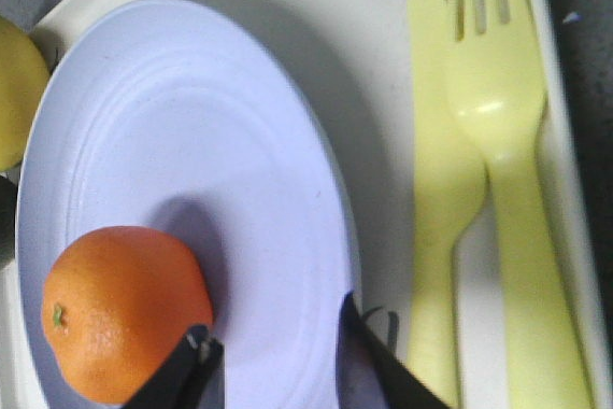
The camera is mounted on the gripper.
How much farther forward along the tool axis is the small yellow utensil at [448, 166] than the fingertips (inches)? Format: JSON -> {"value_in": 2.2}
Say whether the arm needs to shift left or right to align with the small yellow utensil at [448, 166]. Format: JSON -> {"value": "right"}
